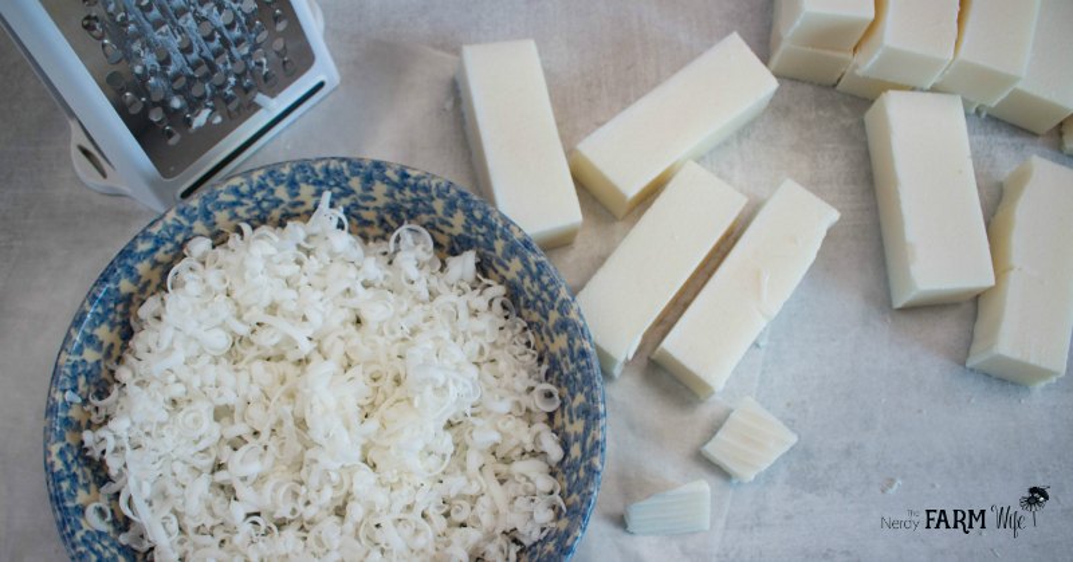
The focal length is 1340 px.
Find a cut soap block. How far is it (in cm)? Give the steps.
Pixel: (746, 290)
Opposite edges: (682, 381), (813, 196)
Size in the image = sqrt((813 - 682)**2 + (381 - 196)**2) = 227 px
Actual size ~ 8.9 cm
Depth = focal length * actual size / size in the image = 1340 * 8.9 / 227 = 52.5 cm
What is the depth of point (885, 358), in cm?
54.5
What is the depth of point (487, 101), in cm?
53.9
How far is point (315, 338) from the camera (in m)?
0.471
